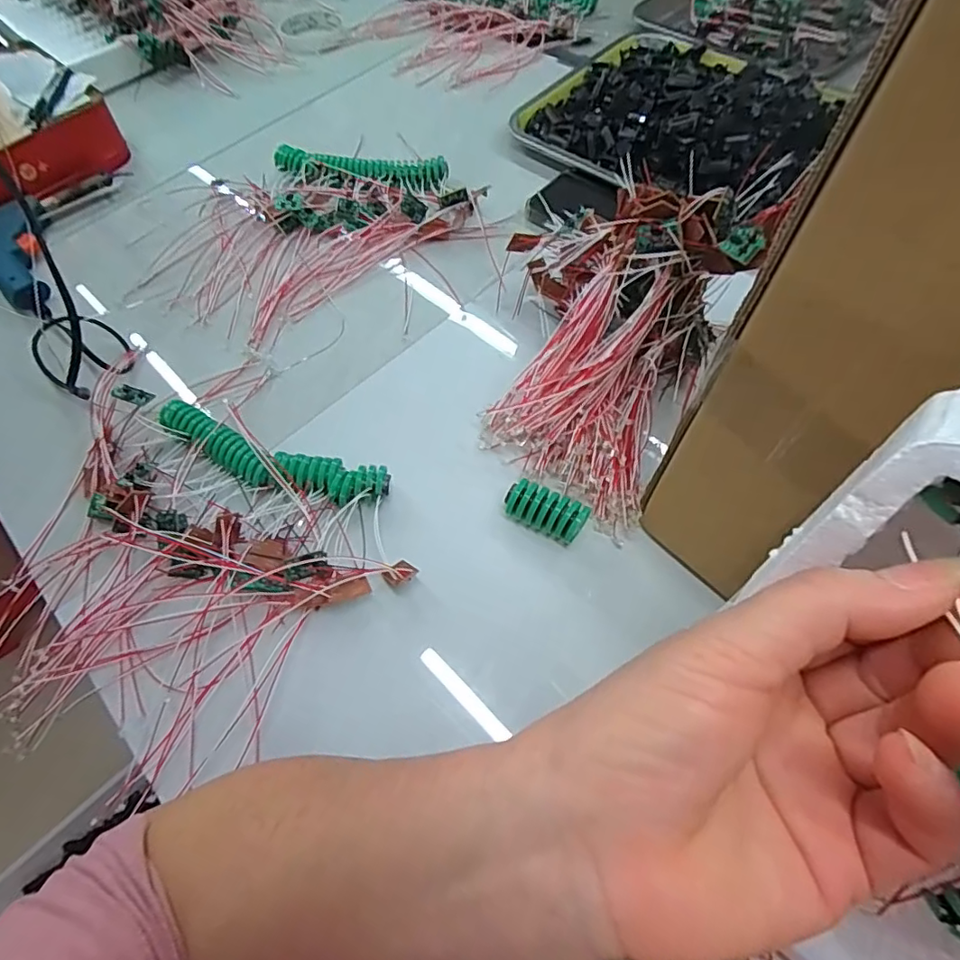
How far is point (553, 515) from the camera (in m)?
0.372
